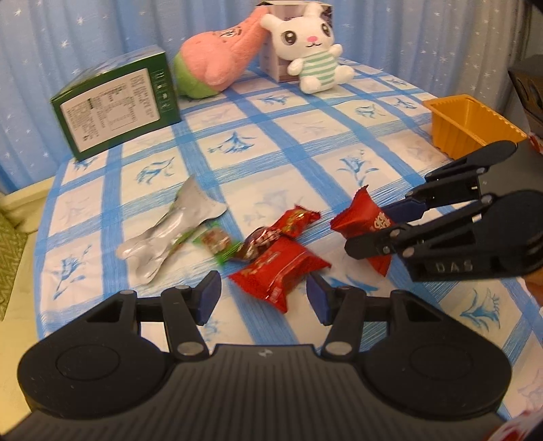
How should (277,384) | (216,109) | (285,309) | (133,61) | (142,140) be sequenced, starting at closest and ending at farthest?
(277,384), (285,309), (133,61), (142,140), (216,109)

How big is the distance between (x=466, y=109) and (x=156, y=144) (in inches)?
22.24

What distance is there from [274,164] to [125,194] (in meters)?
0.18

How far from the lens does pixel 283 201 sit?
0.26 m

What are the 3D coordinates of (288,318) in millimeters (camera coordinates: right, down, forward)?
(18, 77, 178)

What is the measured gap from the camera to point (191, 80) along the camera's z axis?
0.41 metres

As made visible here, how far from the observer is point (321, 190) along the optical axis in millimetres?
266

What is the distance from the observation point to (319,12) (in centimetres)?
37.2

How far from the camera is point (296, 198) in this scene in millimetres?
260

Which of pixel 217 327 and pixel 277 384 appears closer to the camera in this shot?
pixel 277 384

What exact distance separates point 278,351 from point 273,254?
127 mm

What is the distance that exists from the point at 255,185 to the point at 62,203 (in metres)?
0.27

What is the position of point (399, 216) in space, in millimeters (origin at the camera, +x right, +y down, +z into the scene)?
(106, 1, 181)

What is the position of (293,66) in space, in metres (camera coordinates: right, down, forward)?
(0.051, -0.269, 0.404)

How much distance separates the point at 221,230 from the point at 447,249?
0.17 m

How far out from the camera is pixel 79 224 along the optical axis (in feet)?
0.81

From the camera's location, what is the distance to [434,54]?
2.269 ft

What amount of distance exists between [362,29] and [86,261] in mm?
896

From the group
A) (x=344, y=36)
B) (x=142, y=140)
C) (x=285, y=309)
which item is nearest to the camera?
(x=285, y=309)

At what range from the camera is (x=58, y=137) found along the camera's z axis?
0.67m

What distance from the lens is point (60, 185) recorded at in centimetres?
30.3

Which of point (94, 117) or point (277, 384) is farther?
point (94, 117)

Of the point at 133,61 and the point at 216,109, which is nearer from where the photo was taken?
the point at 133,61
